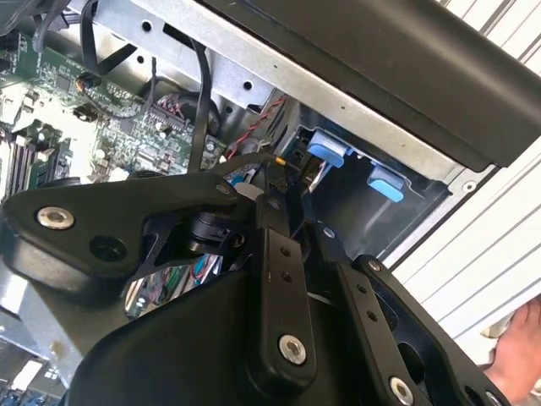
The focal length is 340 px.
> Compute the depth of the surface at <161, 45> in camera coordinates.
17.9 centimeters.
> Please determine how far apart the surface at <395, 246> and the surface at <492, 302> are.
32.1 centimeters.
> i need the depth for the surface at <170, 154>
29.9 centimeters.
> If I'm looking through this camera, how far away is the surface at <395, 246>?
15.7 centimeters.
> Could you work out the distance between the surface at <170, 154> and the surface at <262, 281>?
24.6 centimeters.
> checking depth order, the surface at <461, 374> or the surface at <332, 13> nearer the camera?
The surface at <461, 374>.
